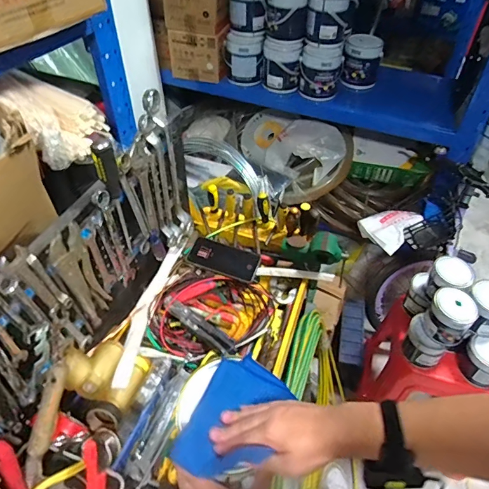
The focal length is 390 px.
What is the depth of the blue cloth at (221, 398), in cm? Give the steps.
Opposite edges: (259, 363), (194, 476)
True size ≈ 17.7 cm
Size in the image = √((259 - 194)² + (476 - 363)²) = 130 px
Depth = focal length · true size / size in the image = 390 · 17.7 / 130 = 53.1 cm
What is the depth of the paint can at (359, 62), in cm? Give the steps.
Opposite edges: (362, 33), (362, 90)
True size ≈ 23.7 cm
Size in the image = 90 - 33 = 57 px
Depth = focal length · true size / size in the image = 390 · 23.7 / 57 = 162.2 cm
